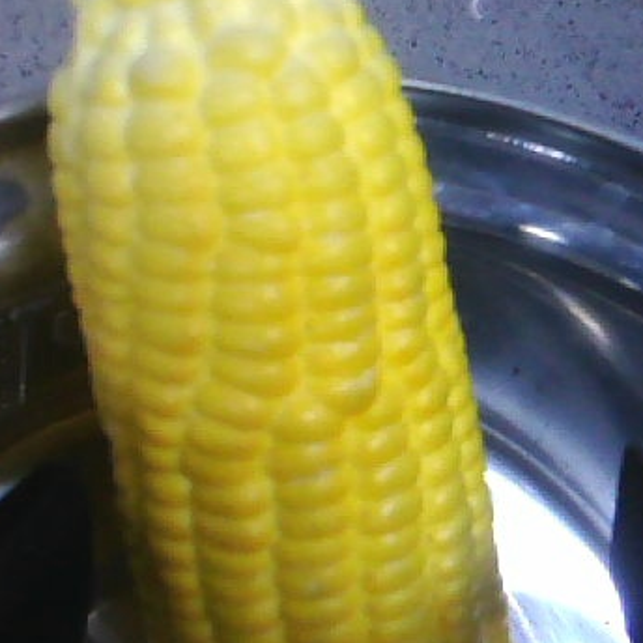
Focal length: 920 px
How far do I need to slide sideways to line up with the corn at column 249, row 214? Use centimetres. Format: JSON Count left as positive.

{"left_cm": 1.0}

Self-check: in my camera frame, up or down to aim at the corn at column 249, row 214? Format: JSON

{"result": "up"}

